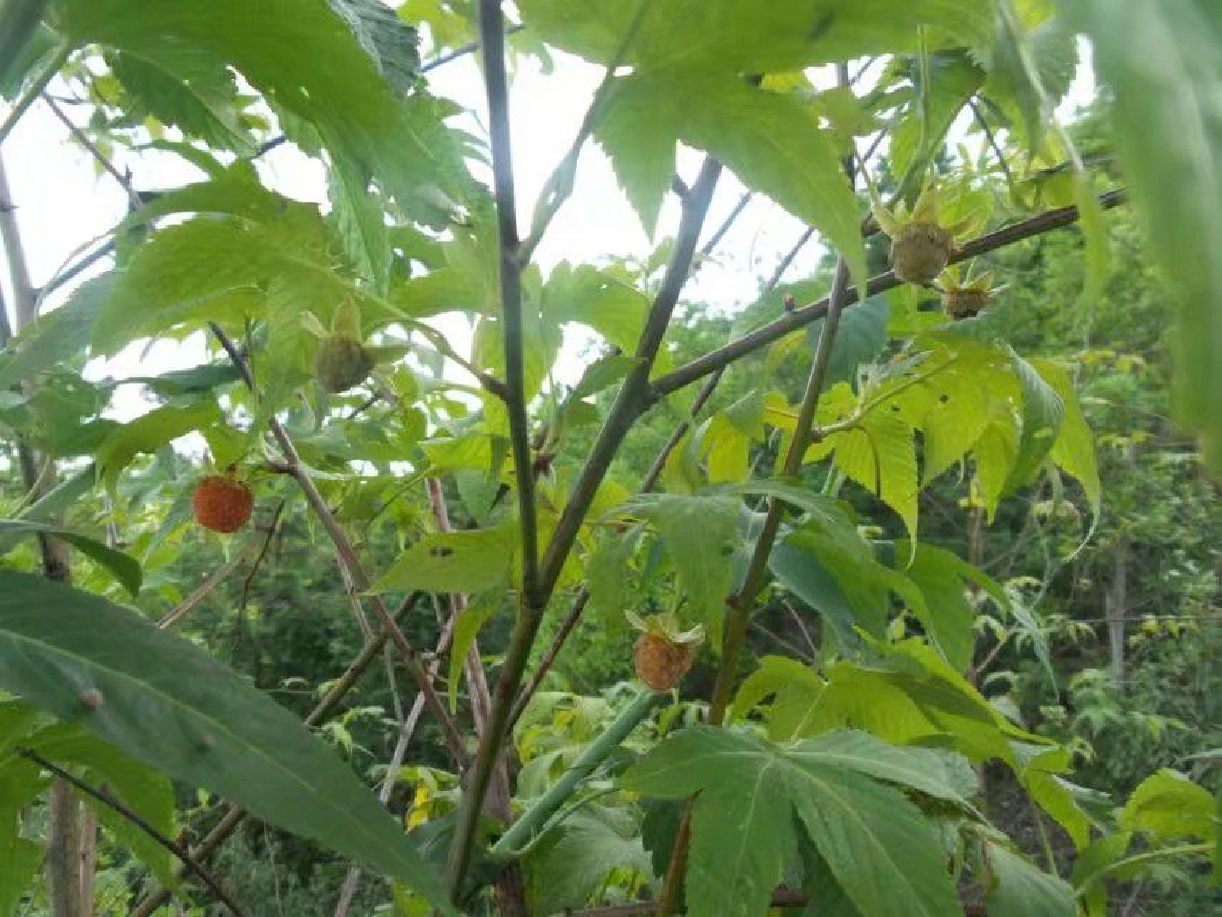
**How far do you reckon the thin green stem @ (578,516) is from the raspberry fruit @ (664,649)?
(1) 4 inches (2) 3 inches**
(1) 4 inches

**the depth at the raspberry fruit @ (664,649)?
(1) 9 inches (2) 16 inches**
(2) 16 inches

